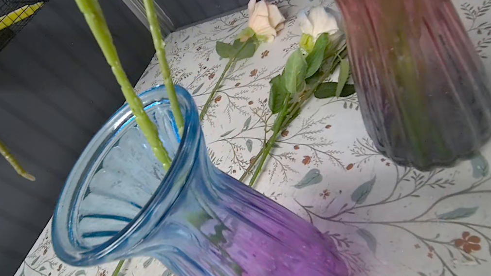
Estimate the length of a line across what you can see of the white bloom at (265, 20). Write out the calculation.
Physical size ≈ 6.8 cm
Opposite edges: (248, 7), (279, 31)
Size in pixels = √((279 - 248)² + (31 - 7)²) = 39 px
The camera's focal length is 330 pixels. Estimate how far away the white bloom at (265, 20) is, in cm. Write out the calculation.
Distance from the camera = focal length × physical size / size in pixels = 330 × 6.8 / 39 = 57.5 cm
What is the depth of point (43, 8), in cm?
72.6
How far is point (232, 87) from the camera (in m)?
0.565
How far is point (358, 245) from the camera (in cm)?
29.5
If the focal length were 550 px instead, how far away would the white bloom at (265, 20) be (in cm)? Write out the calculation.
Distance from the camera = focal length × physical size / size in pixels = 550 × 6.8 / 39 = 95.9 cm
